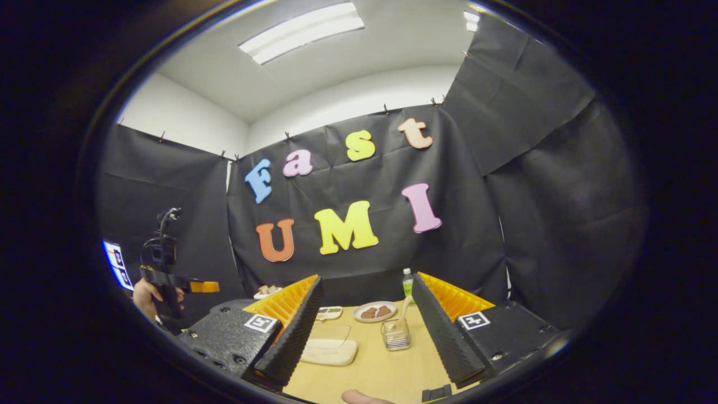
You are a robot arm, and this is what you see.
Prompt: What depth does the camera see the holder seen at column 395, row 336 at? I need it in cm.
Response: 36.0 cm

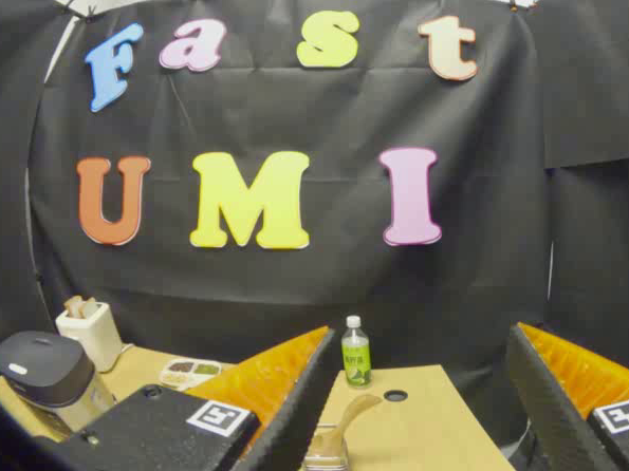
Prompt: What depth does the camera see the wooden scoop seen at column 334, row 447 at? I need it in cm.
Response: 42.9 cm

